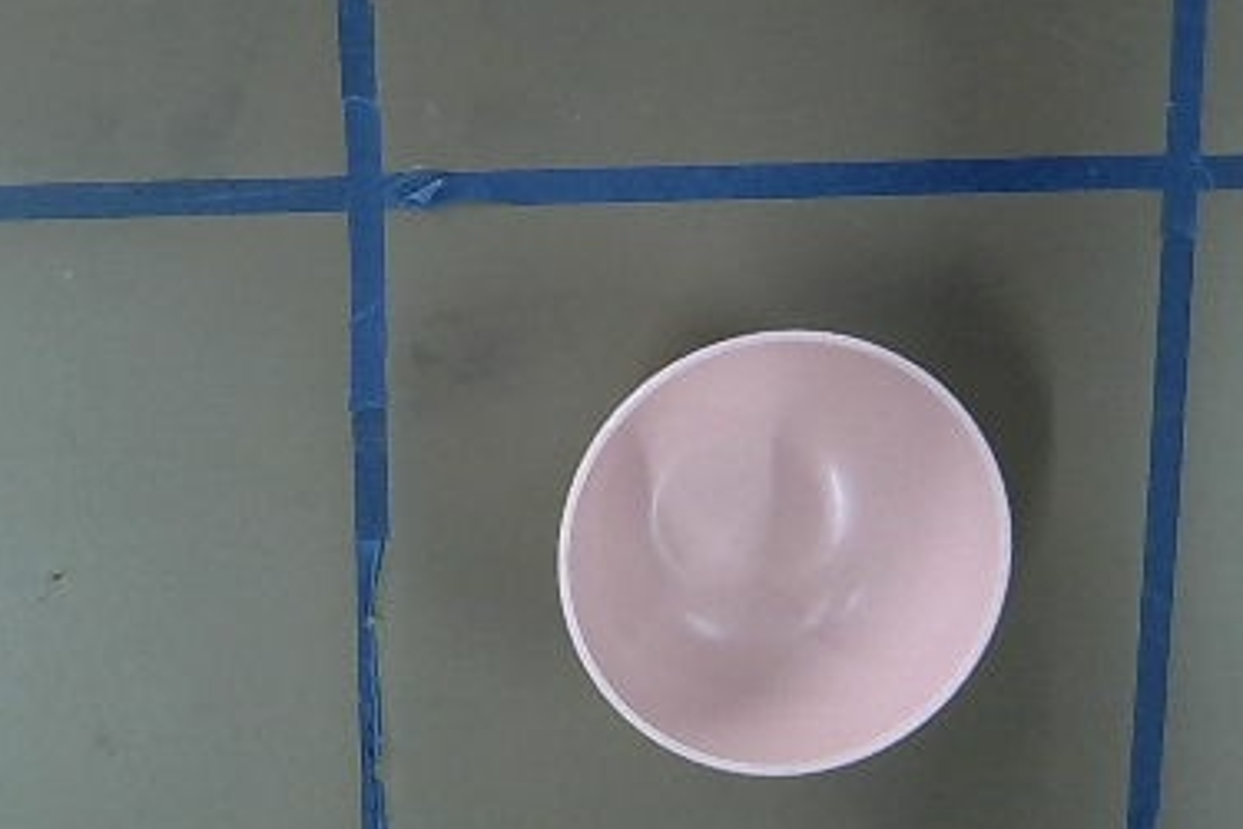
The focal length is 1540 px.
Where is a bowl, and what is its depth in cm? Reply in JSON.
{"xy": [787, 552], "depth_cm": 45.2}
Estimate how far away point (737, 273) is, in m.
0.44
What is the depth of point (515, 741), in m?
0.47
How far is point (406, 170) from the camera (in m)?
0.43
